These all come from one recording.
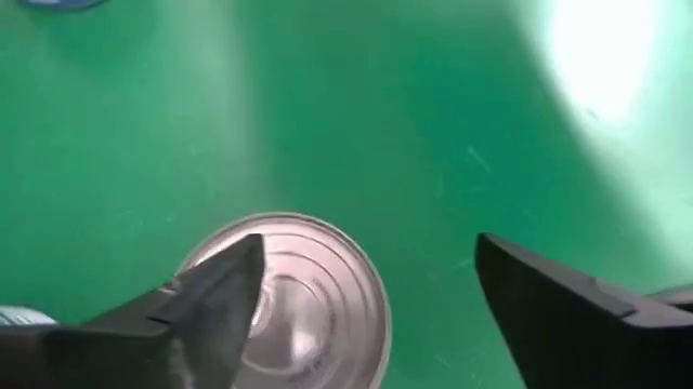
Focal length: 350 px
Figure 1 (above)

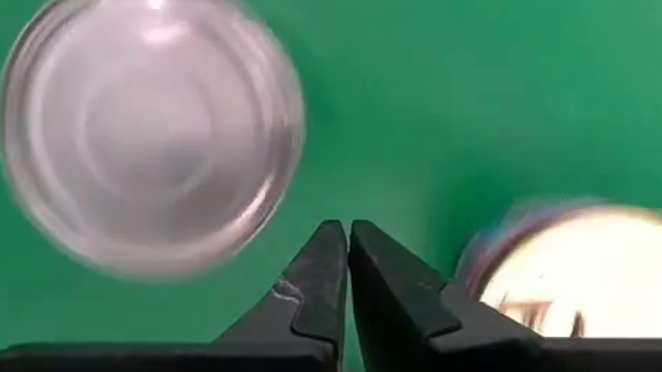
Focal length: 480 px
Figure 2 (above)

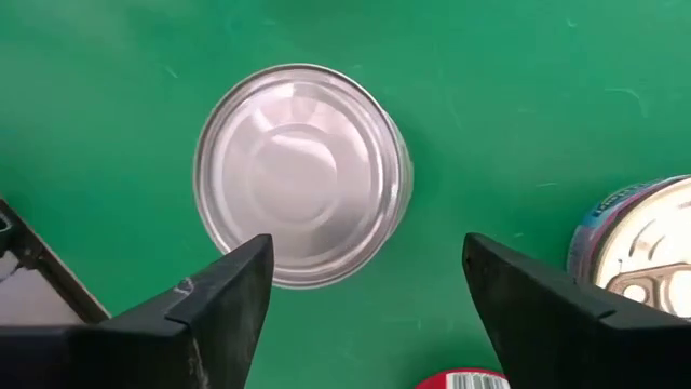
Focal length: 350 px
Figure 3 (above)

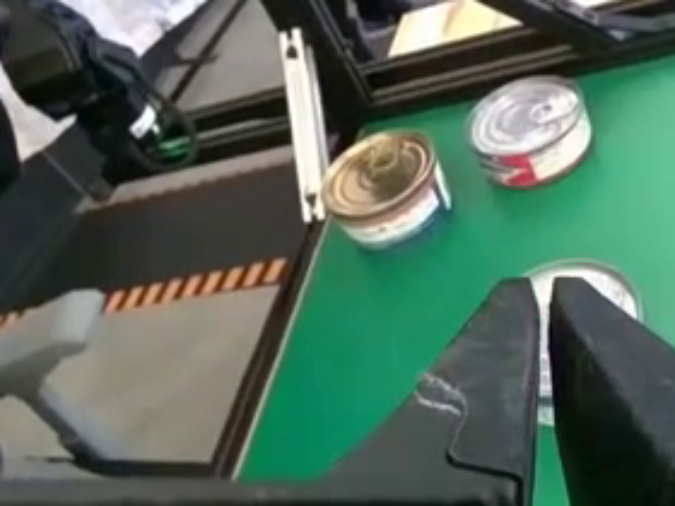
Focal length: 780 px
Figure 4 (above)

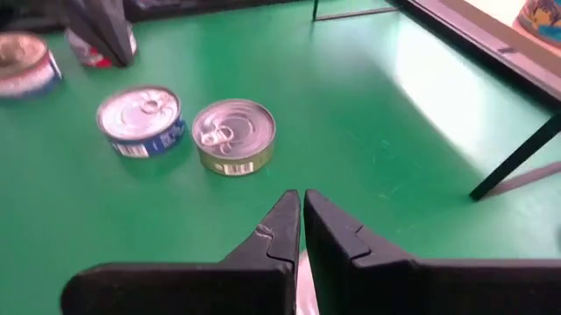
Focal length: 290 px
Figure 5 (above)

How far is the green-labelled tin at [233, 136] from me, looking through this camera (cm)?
Roughly 29.0 cm
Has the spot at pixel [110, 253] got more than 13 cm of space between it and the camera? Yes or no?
Yes
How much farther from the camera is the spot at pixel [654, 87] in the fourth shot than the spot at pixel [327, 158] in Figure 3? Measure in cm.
40.3 cm
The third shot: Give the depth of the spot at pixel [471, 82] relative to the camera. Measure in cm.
Roughly 17.1 cm
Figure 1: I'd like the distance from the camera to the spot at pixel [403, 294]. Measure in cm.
Roughly 16.9 cm
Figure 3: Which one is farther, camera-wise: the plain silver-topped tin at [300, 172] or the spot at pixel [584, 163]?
The spot at pixel [584, 163]
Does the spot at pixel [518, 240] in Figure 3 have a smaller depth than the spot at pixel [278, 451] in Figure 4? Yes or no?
Yes
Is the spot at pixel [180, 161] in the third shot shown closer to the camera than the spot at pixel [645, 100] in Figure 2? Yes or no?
No
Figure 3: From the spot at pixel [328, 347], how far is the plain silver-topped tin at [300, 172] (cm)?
Roughly 12.0 cm
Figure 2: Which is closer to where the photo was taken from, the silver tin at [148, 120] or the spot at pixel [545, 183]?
The silver tin at [148, 120]
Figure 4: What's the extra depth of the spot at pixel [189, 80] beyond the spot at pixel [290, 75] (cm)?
Roughly 241.4 cm
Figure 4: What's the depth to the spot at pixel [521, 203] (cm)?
Roughly 51.3 cm
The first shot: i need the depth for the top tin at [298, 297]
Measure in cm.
Roughly 16.5 cm
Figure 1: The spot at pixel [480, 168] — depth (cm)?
Roughly 19.8 cm
